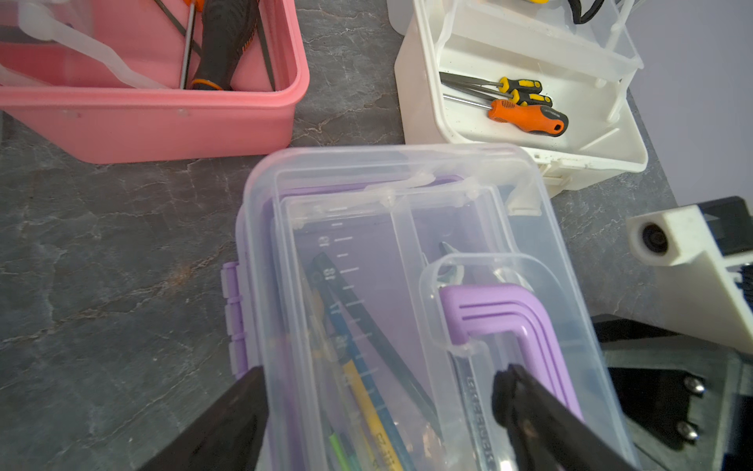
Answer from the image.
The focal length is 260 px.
Along the tool axis, the pink toolbox at pixel (111, 123) sits beyond the tool tip by 8.9 centimeters.
Pointing the fingers straight at the purple handle at pixel (508, 301) calls for a shift of 5.8 centimeters right and 0.8 centimeters up.
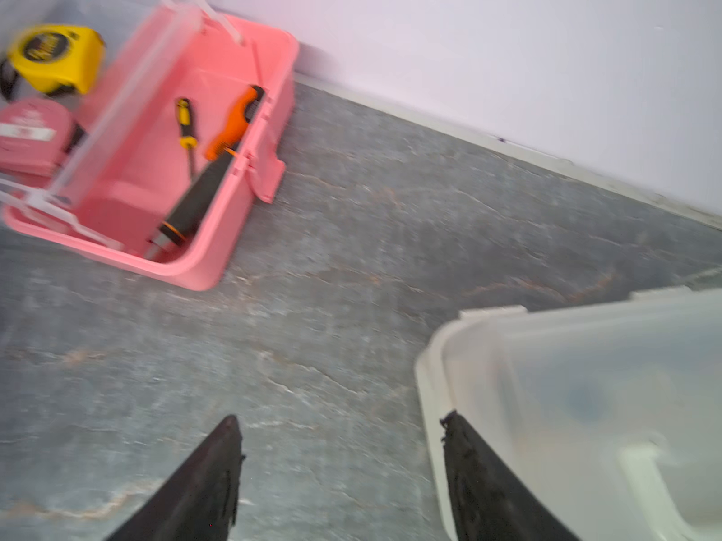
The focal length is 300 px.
Along the tool axis, the pink toolbox at pixel (129, 188) sits beyond the tool tip by 25.8 centimeters.
Pointing the fingers straight at the pink toolbox at pixel (129, 188) calls for a shift of 22.5 centimeters left and 1.1 centimeters up.
